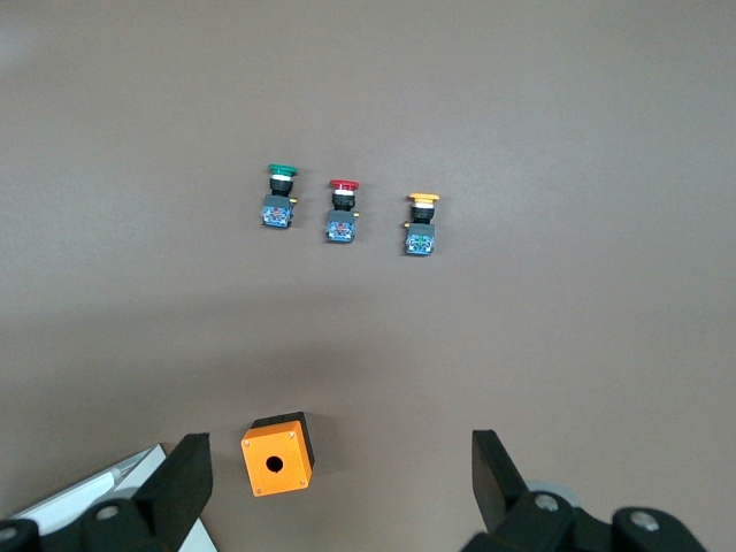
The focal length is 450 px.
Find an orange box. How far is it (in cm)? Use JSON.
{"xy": [277, 447], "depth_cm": 56.3}
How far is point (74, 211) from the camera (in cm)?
59.8
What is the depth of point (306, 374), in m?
0.616
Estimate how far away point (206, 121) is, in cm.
58.1
